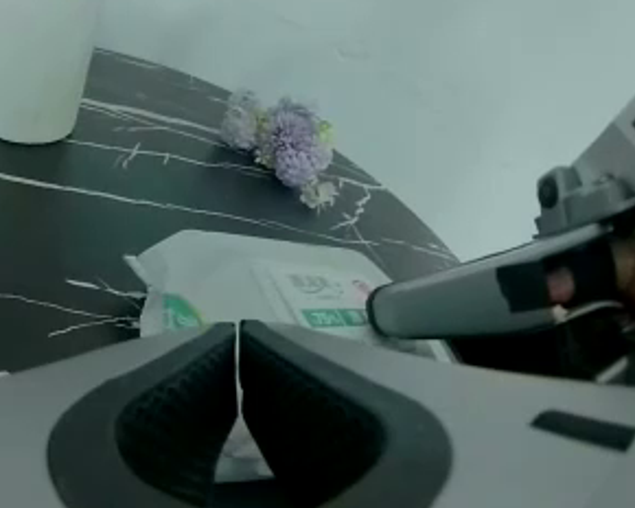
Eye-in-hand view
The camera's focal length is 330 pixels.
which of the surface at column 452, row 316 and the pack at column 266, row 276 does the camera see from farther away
The pack at column 266, row 276 is farther.
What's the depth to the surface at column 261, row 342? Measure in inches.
That's 3.9 in.
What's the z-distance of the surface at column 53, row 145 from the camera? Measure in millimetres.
Around 201 mm.
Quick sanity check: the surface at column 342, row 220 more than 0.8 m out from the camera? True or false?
false
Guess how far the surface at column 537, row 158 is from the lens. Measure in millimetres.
Roughly 574 mm.
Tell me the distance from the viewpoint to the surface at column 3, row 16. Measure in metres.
0.116 m.
